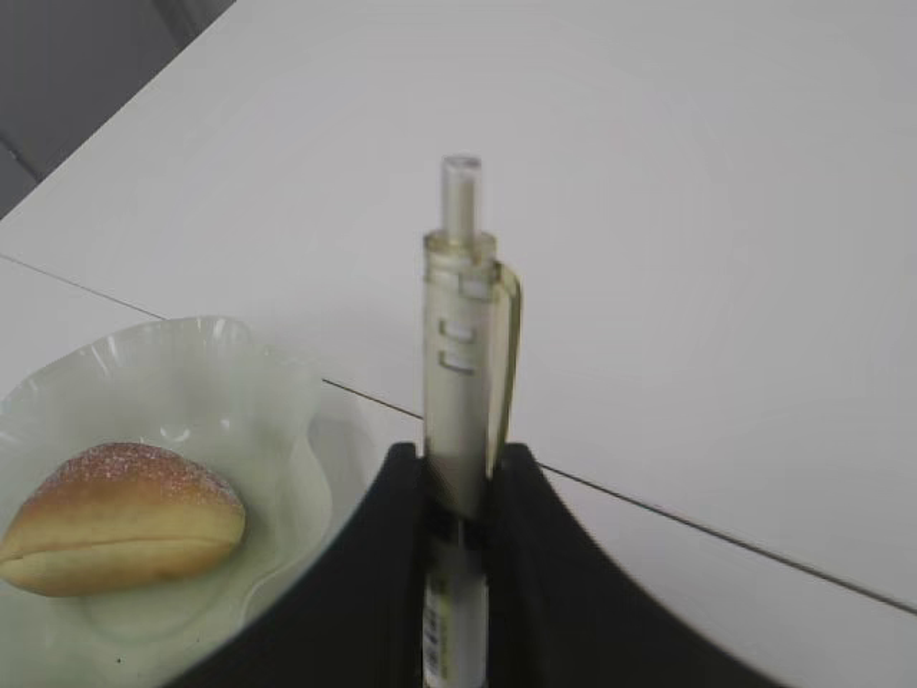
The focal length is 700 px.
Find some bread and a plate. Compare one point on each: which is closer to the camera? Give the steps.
Bread: at (129, 515), depth ≈ 31.0 cm
Plate: at (192, 387), depth ≈ 39.2 cm
Depths: 31.0 < 39.2
Closer: bread
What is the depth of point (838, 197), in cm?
39.5
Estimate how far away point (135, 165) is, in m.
0.61
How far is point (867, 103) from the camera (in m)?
0.43
